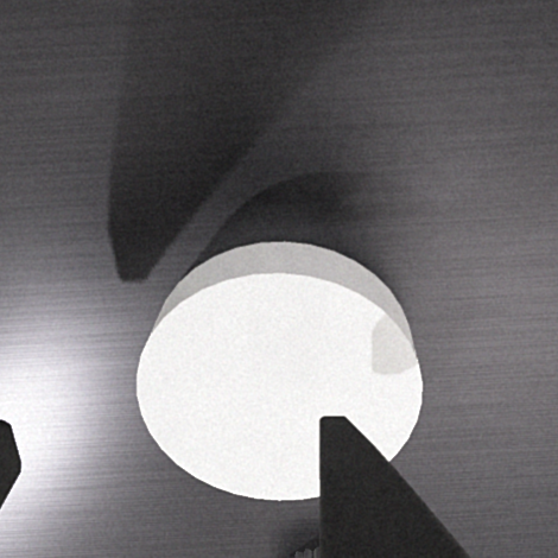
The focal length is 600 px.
How far ahead, along the approach direction, is the cap at column 276, row 367 from the gripper fingers in mm?
=> 11
How far off is pixel column 552, row 124 from the hand's fingertips in mm?
=> 93
How far from the tips of my gripper is pixel column 309, row 118 in mm?
=> 66
How far is the cap at column 276, row 367 laterally from where the fingertips are in mm?
=> right by 20
Please give the three-axis offset from the jaws to pixel column 465, row 18. [mm]
=> right by 54, up by 72, forward by 22
Up or down, and how much, to bring the fingers in line with the cap at column 276, row 367 in the wrist camera picture in mm?
=> up by 9
